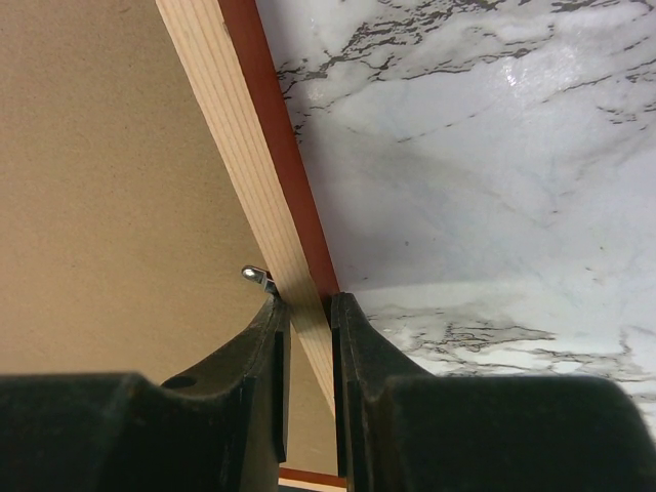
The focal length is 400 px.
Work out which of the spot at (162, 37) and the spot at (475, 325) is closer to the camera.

spot at (162, 37)

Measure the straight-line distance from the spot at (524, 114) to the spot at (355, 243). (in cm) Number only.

6.5

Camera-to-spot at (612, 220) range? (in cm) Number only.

11.3

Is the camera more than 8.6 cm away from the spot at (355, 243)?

yes

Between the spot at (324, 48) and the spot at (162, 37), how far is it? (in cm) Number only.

4.1

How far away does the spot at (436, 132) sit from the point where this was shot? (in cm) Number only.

10.7

